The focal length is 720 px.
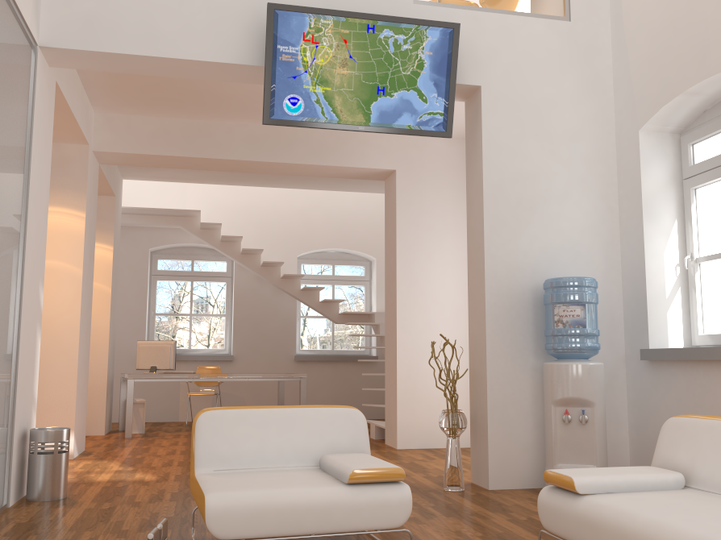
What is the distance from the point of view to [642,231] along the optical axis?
5.27m

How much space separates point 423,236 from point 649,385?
10.6 ft

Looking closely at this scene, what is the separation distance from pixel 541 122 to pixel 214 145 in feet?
11.4

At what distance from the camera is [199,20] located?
504 cm

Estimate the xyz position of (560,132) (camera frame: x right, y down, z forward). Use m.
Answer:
(1.55, -1.07, 5.55)

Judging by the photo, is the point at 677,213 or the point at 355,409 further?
the point at 677,213

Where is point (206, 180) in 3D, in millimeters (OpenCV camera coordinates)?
(-2122, -1242, 9870)

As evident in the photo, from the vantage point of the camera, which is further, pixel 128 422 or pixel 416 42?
pixel 128 422

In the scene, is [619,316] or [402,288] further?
[402,288]

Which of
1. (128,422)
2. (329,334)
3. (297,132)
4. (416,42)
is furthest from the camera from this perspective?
(329,334)

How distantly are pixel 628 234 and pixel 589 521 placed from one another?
10.3ft

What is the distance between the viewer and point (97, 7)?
193 inches

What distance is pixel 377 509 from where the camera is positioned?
10.3 feet

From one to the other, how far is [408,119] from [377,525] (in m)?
3.04

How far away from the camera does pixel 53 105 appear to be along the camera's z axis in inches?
209

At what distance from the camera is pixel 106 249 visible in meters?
9.01

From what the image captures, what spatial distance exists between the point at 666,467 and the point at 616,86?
3414 mm

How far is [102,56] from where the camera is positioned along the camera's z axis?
495cm

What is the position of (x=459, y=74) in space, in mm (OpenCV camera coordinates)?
(749, -1482, 5428)

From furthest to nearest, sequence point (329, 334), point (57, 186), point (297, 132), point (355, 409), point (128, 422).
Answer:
point (329, 334), point (128, 422), point (297, 132), point (57, 186), point (355, 409)

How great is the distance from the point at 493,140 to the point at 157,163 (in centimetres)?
384

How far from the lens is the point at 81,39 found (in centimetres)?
485

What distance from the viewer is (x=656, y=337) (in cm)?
517
